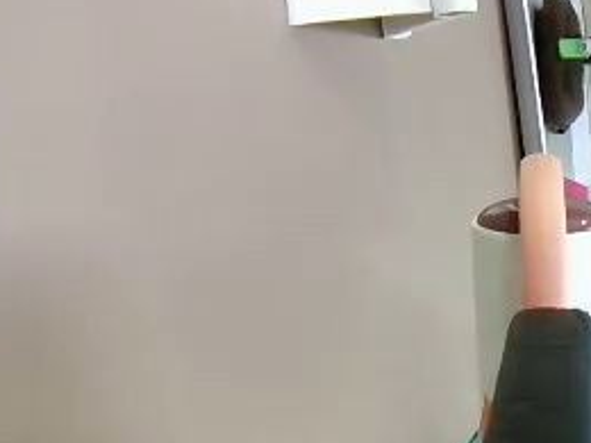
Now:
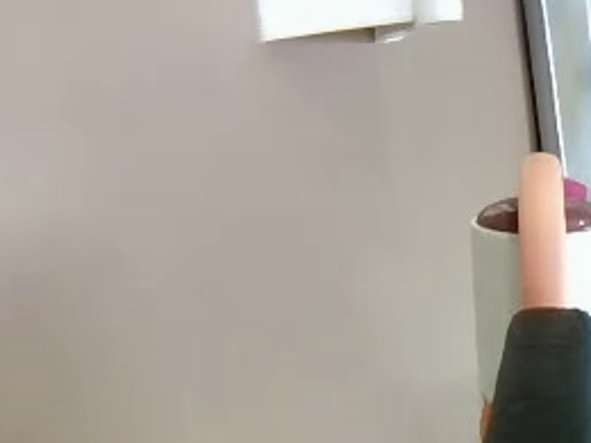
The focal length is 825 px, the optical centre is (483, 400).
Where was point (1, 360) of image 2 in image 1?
[59, 306]
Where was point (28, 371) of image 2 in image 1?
[83, 320]
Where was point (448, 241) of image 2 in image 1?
[447, 237]
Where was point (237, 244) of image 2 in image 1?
[269, 218]
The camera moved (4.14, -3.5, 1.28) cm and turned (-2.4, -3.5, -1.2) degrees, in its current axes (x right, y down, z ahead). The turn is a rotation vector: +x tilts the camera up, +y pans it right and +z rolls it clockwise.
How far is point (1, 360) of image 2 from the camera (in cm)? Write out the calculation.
Same point in image 1: (59, 306)
Lens distortion: too large to triangulate
Estimated depth ≈ 27.5 cm
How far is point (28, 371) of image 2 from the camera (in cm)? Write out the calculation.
Same point in image 1: (83, 320)
Lens distortion: too large to triangulate
Estimated depth ≈ 28.8 cm
